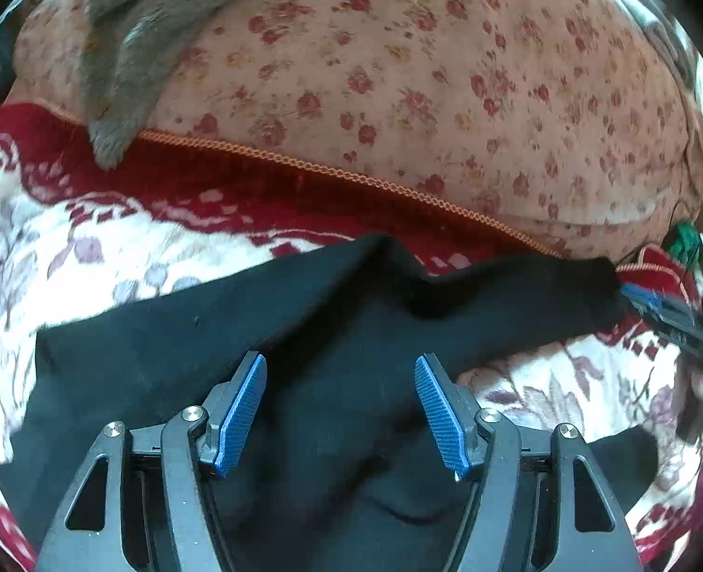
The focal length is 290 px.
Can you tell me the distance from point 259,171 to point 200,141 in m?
0.080

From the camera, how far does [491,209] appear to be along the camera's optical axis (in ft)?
1.007

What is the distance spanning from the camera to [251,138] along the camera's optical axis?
10.28 inches

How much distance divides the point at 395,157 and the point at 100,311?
11.87 inches

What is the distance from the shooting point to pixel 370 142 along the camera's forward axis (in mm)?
270

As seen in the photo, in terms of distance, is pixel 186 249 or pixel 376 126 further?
pixel 376 126

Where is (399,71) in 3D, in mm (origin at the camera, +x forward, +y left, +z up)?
(237, -53, 224)

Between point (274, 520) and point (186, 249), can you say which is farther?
point (186, 249)

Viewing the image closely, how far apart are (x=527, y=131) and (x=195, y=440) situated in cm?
40.2

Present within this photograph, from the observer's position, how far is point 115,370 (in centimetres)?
11.1

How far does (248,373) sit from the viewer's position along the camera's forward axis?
9.8 centimetres

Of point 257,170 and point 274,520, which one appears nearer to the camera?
point 274,520

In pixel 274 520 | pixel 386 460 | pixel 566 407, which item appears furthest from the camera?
pixel 566 407

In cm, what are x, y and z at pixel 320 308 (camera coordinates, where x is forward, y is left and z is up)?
(16.3, 1.8, -1.3)

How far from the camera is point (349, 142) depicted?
270 mm

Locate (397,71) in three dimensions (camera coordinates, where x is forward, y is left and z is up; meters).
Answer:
(0.237, -0.051, 0.223)

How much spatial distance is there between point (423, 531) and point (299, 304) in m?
0.142

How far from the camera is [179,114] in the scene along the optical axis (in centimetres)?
23.7

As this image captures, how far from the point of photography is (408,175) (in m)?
0.288

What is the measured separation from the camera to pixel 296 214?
0.882ft

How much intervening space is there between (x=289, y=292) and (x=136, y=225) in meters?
0.183

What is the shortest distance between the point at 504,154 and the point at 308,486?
0.356 metres

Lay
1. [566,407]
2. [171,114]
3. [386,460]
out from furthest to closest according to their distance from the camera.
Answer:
[171,114]
[566,407]
[386,460]
